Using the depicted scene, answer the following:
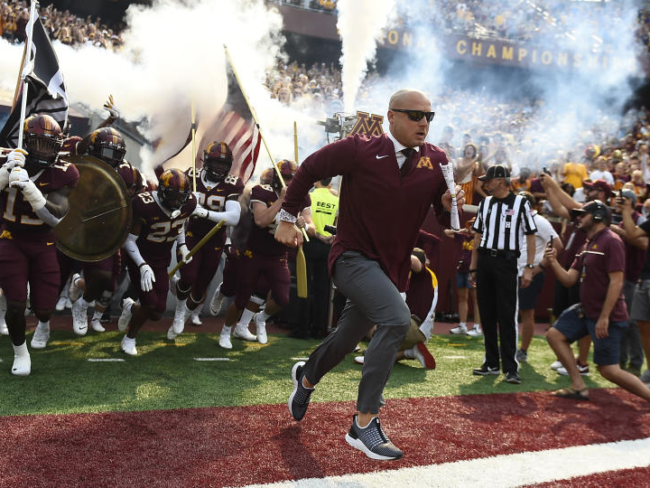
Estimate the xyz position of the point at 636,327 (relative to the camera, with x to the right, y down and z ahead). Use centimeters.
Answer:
(353, 95, 791)

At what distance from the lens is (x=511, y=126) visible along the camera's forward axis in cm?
2560

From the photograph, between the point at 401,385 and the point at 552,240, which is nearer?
the point at 401,385

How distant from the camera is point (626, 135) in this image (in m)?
26.7

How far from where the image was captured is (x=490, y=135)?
22.2m

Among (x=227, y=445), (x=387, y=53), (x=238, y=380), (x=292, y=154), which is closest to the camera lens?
(x=227, y=445)

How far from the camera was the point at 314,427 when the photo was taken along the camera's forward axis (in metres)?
4.32

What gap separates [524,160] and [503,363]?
15.8m

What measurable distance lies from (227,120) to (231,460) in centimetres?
479

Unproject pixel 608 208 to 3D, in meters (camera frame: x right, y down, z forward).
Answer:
(2.56, -0.32, 6.26)

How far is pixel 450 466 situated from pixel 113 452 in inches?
72.2

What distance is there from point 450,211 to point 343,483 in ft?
5.38

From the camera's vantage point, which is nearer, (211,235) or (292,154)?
(211,235)

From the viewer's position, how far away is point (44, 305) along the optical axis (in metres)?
5.41

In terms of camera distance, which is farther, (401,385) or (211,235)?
(211,235)

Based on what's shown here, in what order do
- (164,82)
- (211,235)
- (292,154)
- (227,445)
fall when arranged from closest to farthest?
(227,445) < (211,235) < (164,82) < (292,154)

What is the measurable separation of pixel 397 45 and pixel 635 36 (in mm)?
11419

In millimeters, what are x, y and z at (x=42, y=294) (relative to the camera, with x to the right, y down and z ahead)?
(-2254, 400, 5330)

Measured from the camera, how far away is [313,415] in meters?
4.61

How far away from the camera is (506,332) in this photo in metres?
6.58

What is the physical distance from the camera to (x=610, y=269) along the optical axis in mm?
5833

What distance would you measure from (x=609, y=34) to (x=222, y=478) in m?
30.9

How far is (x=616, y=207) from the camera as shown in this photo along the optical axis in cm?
691
